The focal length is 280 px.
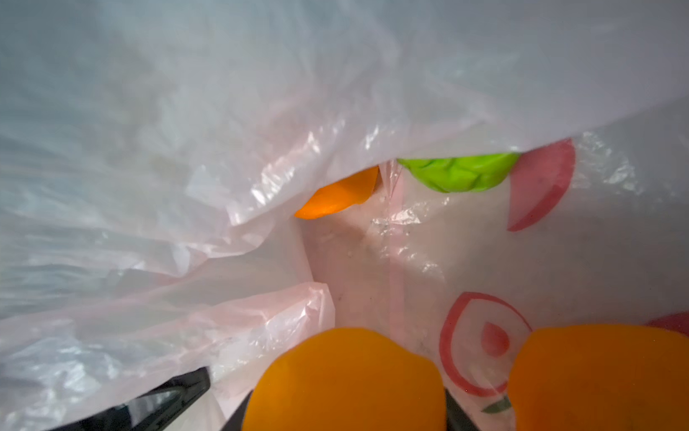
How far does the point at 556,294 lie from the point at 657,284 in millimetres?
36

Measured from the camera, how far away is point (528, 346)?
0.409 feet

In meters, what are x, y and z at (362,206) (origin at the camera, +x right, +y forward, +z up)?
(0.012, 0.196, 0.005)

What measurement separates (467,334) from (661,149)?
11.6 centimetres

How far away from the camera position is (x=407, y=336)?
166mm

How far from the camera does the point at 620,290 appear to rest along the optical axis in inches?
4.90

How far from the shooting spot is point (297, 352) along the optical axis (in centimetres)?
7.6

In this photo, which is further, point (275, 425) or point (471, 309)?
point (471, 309)

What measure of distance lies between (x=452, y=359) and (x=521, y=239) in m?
0.07

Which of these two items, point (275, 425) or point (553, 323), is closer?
point (275, 425)

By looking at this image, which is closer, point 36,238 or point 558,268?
point 36,238

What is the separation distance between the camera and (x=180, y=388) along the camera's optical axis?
0.15 m

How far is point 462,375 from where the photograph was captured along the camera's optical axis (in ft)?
0.49

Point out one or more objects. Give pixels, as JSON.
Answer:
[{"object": "green fruit", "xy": [461, 172]}]

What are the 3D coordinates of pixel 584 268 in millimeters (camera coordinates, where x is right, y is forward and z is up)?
(113, 132, -24)

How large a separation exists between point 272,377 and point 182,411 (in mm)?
126

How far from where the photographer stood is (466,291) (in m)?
0.15

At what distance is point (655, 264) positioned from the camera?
0.396 ft
